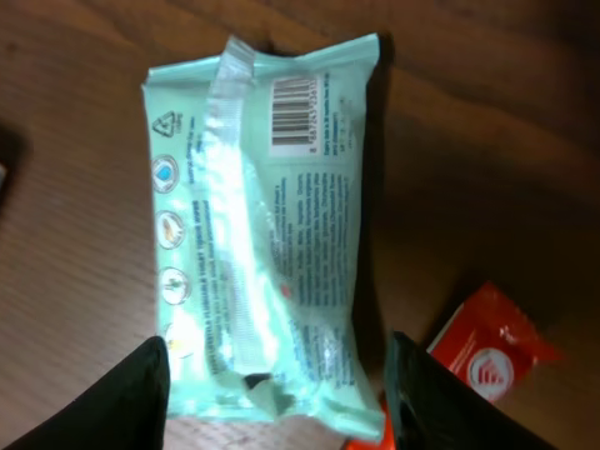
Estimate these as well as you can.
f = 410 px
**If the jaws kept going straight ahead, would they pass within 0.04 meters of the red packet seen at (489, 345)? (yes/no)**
No

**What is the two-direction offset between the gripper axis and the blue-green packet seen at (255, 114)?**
0.5 centimeters left, then 4.9 centimeters up

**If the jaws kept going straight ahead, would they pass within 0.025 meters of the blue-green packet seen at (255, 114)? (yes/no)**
No

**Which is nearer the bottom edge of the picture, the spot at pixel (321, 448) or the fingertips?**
The spot at pixel (321, 448)

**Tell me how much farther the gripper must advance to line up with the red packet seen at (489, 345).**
2.6 centimeters

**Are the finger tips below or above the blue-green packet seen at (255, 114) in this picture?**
Below

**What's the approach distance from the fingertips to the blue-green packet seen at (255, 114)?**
5.8 centimeters

